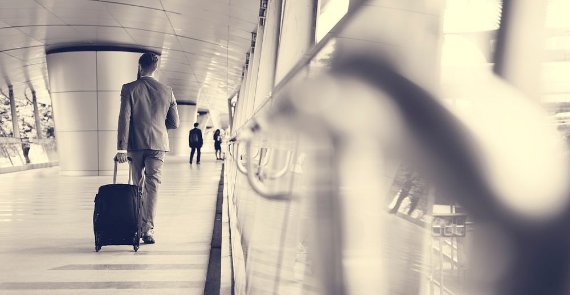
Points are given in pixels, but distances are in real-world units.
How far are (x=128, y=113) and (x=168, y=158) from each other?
3204cm

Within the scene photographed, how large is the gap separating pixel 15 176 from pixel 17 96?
1350 cm

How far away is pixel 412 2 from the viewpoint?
516 mm

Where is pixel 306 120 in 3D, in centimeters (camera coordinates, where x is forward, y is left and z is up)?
(101, -4, 5)

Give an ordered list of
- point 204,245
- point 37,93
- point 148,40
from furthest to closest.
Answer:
point 37,93 > point 148,40 > point 204,245

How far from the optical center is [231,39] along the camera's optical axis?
48.4 ft

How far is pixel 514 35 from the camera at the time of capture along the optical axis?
0.38 metres

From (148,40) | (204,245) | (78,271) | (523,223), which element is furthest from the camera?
(148,40)

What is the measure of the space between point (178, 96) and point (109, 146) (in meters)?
20.5

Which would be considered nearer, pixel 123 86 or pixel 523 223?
pixel 523 223

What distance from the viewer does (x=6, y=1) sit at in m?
11.0

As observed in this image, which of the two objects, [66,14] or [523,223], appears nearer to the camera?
[523,223]

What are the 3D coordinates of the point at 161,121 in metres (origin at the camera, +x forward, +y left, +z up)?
(5.28, 1.17, 0.25)

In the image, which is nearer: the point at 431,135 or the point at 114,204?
the point at 431,135

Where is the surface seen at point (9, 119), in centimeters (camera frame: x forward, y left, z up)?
(3378, 1668, 167)

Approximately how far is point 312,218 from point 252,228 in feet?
4.12

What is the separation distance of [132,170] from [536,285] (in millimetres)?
5199

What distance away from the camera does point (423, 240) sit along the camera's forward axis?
50 cm

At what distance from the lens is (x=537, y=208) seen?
345 mm

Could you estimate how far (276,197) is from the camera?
1464 mm

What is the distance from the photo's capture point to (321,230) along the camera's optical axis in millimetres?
882

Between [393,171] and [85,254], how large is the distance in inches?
177

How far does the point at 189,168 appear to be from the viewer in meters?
21.7
